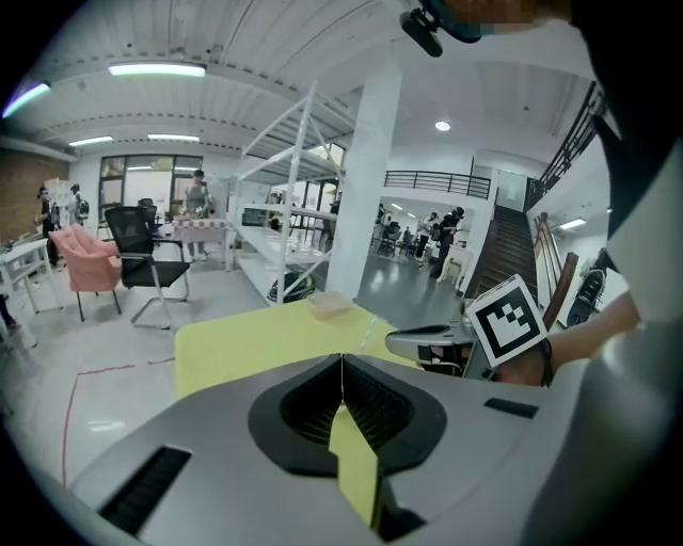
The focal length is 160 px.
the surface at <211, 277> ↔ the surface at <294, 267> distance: 1.21 metres
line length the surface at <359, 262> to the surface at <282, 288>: 0.69 metres
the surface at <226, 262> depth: 2.19 metres
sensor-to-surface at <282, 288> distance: 1.24 metres
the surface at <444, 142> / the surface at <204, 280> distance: 7.84 metres
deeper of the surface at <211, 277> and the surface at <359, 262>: the surface at <211, 277>
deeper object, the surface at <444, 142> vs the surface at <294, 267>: the surface at <444, 142>
